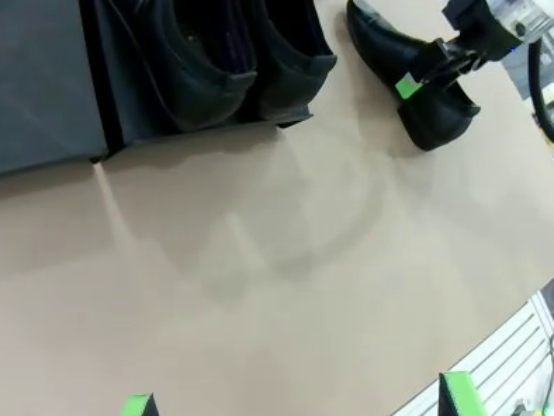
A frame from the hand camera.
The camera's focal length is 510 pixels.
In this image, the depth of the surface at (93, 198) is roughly 0.450 metres.
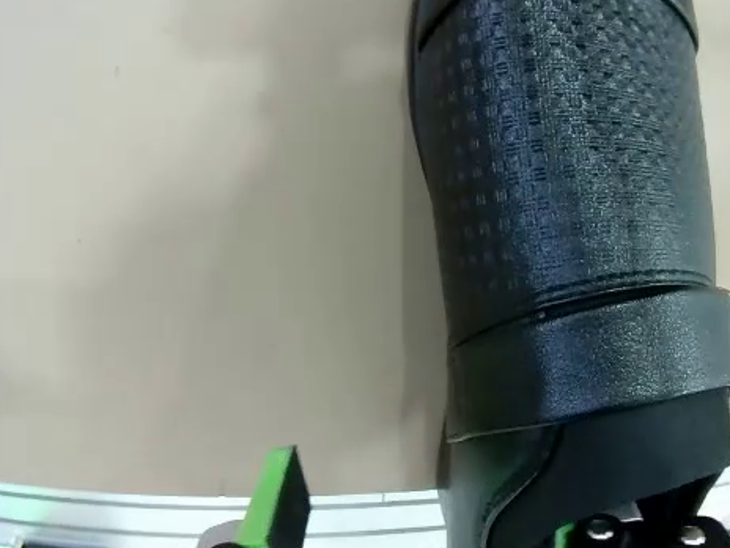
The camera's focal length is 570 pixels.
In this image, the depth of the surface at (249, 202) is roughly 0.165 metres.
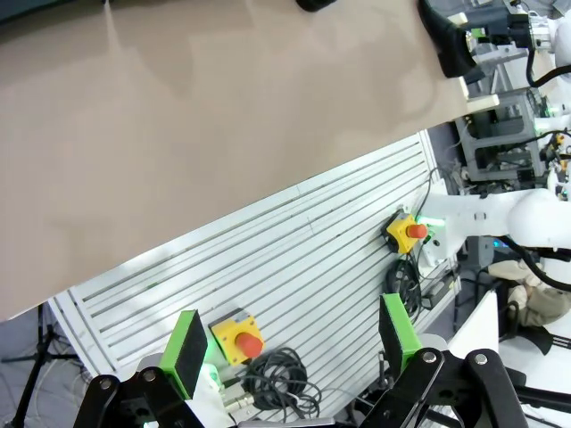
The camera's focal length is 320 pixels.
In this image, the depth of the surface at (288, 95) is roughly 0.502 metres.
